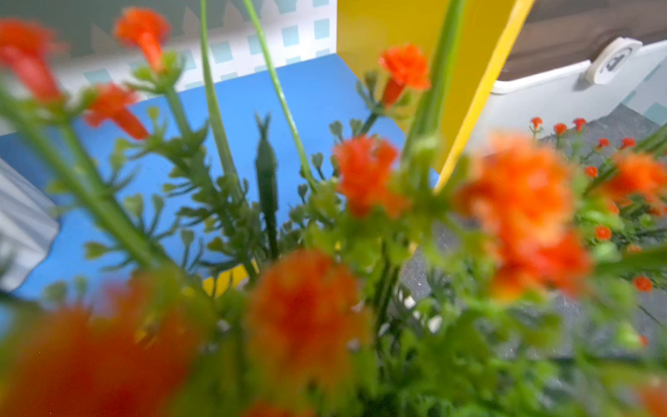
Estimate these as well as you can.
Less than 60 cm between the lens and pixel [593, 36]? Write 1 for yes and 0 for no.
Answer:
1
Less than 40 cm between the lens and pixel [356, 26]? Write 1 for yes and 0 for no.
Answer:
1
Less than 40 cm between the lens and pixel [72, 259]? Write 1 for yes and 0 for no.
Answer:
1
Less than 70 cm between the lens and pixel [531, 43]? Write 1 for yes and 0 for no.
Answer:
1
